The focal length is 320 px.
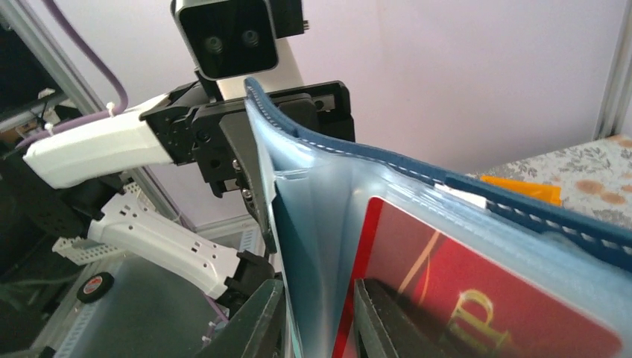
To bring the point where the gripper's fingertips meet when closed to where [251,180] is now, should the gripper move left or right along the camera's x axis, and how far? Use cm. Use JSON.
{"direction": "left", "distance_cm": 3.3}

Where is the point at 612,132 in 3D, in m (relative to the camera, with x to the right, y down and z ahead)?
(0.639, -0.107, 0.685)

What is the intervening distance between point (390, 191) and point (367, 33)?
1.845 feet

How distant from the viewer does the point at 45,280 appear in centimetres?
139.6

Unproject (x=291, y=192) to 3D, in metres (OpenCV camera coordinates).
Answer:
(-0.007, 0.003, 0.092)

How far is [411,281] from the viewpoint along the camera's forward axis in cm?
8.5

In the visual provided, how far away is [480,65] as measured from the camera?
0.613 metres

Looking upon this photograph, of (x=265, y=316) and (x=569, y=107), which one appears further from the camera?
(x=569, y=107)

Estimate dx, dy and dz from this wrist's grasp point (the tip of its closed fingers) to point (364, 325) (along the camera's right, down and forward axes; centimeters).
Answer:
(0.8, -0.5, -3.2)

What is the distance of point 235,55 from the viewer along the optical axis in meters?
0.164

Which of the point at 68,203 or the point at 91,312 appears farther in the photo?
the point at 91,312

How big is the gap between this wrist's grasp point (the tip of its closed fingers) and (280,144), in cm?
4.7

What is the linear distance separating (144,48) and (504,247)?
0.663 metres

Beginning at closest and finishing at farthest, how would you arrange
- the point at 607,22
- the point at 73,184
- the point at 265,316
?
1. the point at 265,316
2. the point at 73,184
3. the point at 607,22

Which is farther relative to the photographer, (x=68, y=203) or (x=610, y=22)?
(x=610, y=22)

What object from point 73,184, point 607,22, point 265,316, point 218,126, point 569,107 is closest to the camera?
point 265,316

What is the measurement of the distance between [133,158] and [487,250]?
34.3 cm

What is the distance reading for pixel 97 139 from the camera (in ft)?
1.053

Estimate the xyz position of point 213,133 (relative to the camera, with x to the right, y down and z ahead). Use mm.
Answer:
(-60, -28, 185)

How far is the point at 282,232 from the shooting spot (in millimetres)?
98

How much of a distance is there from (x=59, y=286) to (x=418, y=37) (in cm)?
169.1

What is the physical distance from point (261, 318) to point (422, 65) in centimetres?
63.5

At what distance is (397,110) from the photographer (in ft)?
2.175

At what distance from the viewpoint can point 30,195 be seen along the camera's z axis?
0.363 metres

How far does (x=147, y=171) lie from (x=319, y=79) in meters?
0.452

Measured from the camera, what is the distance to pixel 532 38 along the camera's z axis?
0.587 meters

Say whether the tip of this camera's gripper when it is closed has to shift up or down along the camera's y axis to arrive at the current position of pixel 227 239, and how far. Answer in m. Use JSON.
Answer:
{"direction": "down", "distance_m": 0.107}
